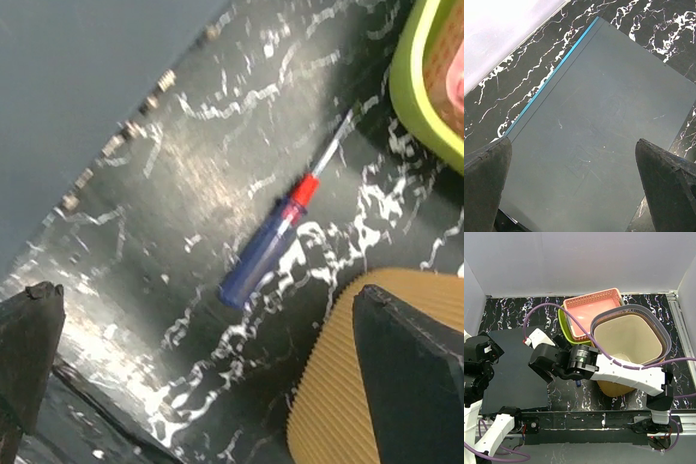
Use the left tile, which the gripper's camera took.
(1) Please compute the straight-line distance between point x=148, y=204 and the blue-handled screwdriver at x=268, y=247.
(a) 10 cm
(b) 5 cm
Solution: a
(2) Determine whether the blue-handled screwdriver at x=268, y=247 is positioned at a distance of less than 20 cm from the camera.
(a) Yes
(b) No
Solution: b
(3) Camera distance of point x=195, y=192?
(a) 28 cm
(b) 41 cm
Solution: b
